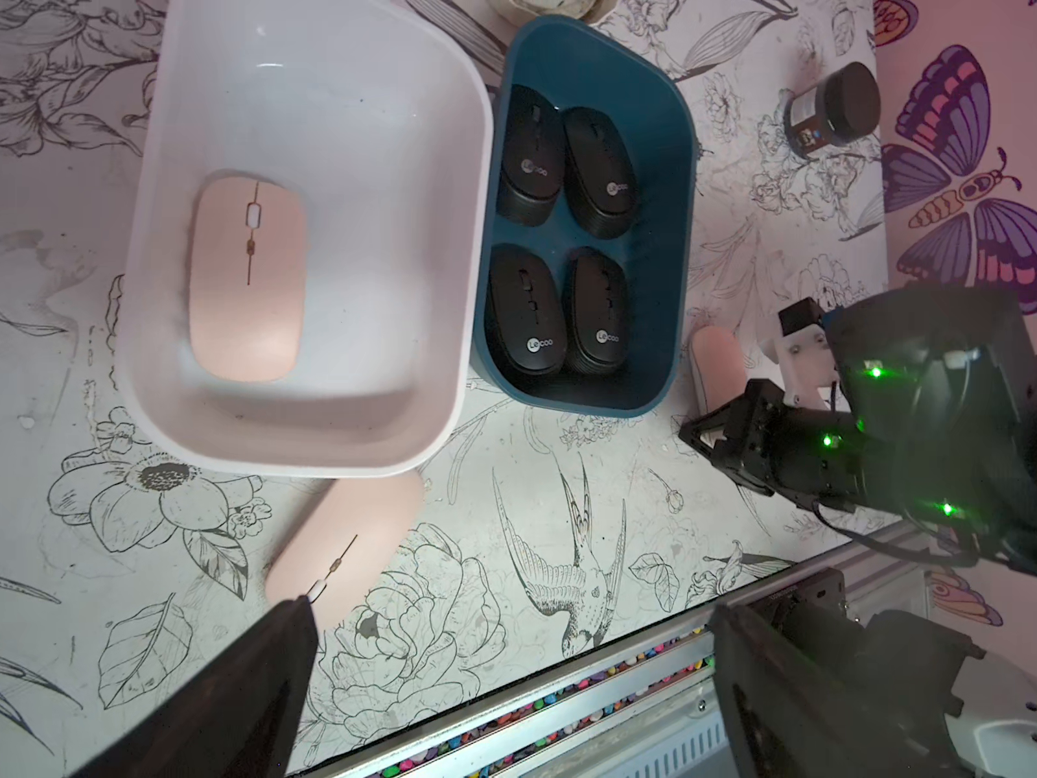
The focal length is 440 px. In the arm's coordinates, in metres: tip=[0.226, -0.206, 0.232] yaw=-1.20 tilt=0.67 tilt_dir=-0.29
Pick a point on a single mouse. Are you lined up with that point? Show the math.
Single mouse: at (247, 279)
Going straight down, the gripper lands at: (374, 480)
Gap right in the image ≈ -0.072 m
Gap up in the image ≈ 0.113 m
Image right, in the arm's axes = (cos(yaw), sin(yaw)) = (cos(-1.20), sin(-1.20)) = (0.362, -0.932)
Image up, in the arm's axes = (-sin(yaw), cos(yaw)) = (0.932, 0.362)
Move = gap right × image right + gap up × image up = -0.072 × (0.362, -0.932) + 0.113 × (0.932, 0.362) = (0.079, 0.108) m
Goal = tip + move = (0.226, -0.206) + (0.079, 0.108) = (0.305, -0.098) m
Distance to move = √(0.079² + 0.108²) = 0.134 m
Lined up (within 0.02 m)? 0.134 ≥ 0.02, so no
